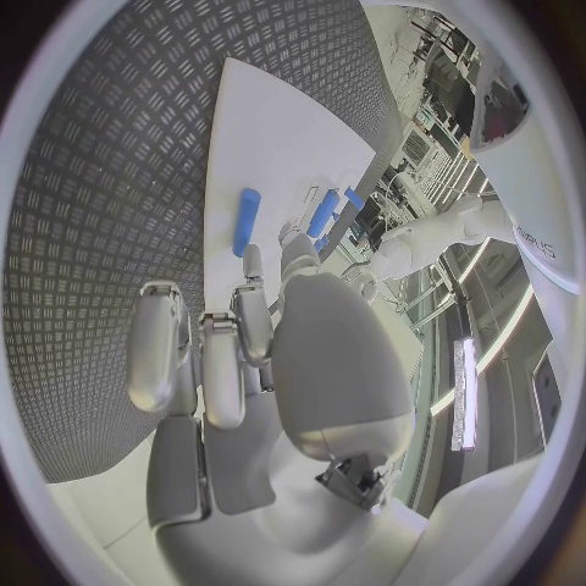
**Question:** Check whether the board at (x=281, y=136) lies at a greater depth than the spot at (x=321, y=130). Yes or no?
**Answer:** no

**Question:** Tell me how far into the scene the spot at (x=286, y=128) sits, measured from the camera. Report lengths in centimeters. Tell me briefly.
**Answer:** The spot at (x=286, y=128) sits 10.2 centimeters from the camera.

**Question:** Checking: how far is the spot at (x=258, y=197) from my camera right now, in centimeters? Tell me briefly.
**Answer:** In camera coordinates, the spot at (x=258, y=197) has a depth of 11.1 centimeters.

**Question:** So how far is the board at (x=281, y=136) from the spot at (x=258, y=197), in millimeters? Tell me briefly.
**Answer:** The spot at (x=258, y=197) lies at a distance from the board at (x=281, y=136) of about 43 millimeters.

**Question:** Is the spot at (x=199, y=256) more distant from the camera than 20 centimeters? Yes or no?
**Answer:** no

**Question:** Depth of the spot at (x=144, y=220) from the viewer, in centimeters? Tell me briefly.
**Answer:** The camera is separated from the spot at (x=144, y=220) by 7.0 centimeters.

